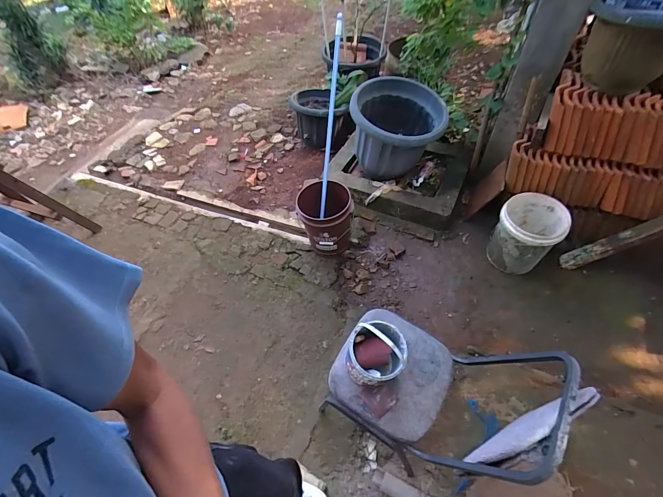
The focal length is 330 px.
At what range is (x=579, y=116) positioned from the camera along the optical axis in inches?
55.20

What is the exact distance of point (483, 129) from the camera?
6.479ft

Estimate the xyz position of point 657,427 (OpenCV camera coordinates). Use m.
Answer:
(1.363, 0.746, 1.357)

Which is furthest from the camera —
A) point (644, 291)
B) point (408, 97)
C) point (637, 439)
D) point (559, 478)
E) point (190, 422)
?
point (408, 97)

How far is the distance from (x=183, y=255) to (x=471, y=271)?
1.76 metres

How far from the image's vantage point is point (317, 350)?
1671 mm

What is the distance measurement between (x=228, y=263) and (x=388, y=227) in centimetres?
103.2

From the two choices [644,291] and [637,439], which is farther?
[644,291]

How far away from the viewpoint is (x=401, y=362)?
1.00 meters

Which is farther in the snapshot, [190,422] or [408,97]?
[408,97]

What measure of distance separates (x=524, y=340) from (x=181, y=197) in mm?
2333

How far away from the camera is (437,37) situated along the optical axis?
2.06 metres

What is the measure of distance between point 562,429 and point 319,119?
221.3cm

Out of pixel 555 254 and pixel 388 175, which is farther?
pixel 388 175

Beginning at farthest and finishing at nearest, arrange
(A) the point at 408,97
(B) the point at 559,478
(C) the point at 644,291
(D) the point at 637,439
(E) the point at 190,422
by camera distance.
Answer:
(A) the point at 408,97, (C) the point at 644,291, (D) the point at 637,439, (B) the point at 559,478, (E) the point at 190,422

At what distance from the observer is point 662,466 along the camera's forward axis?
127.4 centimetres

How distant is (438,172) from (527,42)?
0.81 metres

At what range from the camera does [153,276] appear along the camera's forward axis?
1.98 metres

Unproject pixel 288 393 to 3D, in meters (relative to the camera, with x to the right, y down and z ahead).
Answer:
(-0.205, 0.698, 1.565)

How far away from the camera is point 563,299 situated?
171.1 centimetres

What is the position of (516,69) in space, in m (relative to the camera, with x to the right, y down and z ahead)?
(0.948, -0.916, 1.662)

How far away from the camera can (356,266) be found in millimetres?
1985

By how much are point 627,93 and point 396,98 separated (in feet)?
3.98
